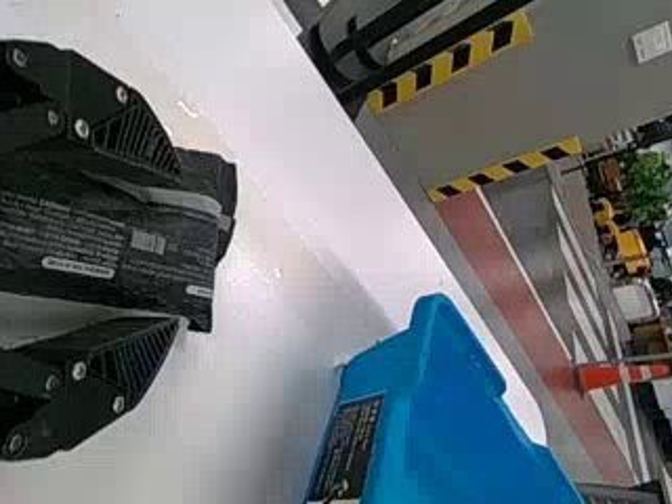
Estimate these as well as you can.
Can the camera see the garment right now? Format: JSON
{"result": false}
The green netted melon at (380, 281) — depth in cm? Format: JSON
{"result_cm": null}
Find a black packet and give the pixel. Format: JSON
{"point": [80, 238]}
